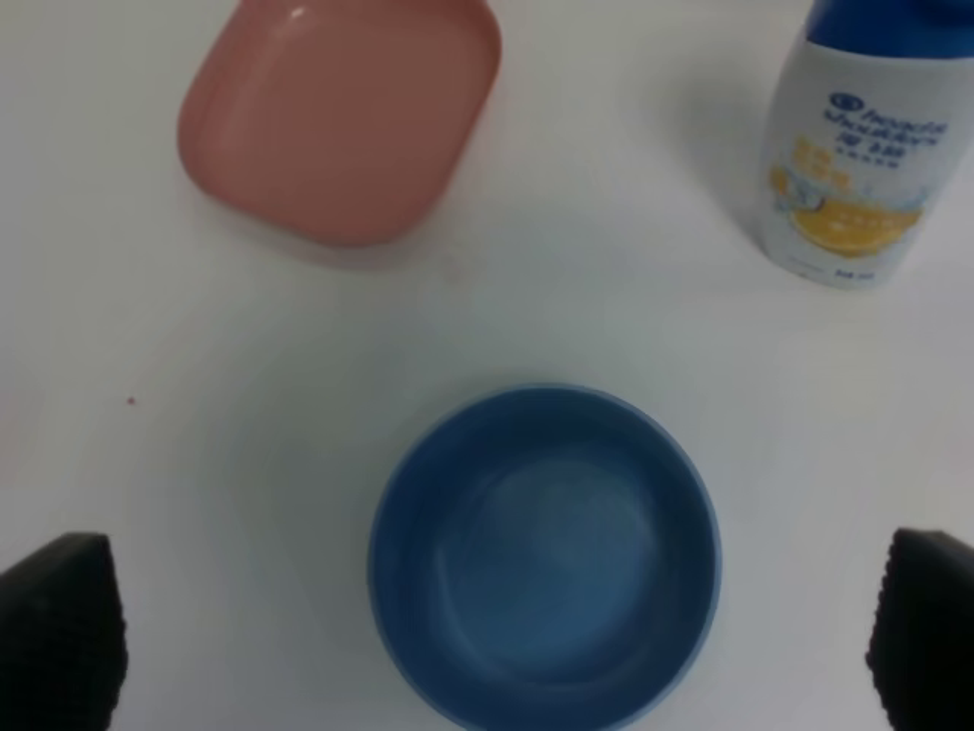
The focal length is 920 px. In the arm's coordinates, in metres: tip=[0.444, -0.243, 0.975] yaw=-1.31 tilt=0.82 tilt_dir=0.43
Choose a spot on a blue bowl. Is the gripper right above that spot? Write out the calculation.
Blue bowl: at (545, 556)
Going straight down, the gripper lands at: (587, 700)
Error right in the image ≈ -0.014 m
Error up in the image ≈ 0.050 m
Image right, in the arm's axes = (cos(yaw), sin(yaw)) = (cos(-1.31), sin(-1.31)) = (0.258, -0.966)
Image up, in the arm's axes = (-sin(yaw), cos(yaw)) = (0.966, 0.258)
Move = error right · image right + error up · image up = -0.014 · (0.258, -0.966) + 0.050 · (0.966, 0.258) = (0.045, 0.026) m
Goal = tip + move = (0.444, -0.243) + (0.045, 0.026) = (0.489, -0.217) m
Length of the move = √(0.045² + 0.026²) = 0.052 m
Lined up (within 0.02 m)? 0.052 ≥ 0.02, so no
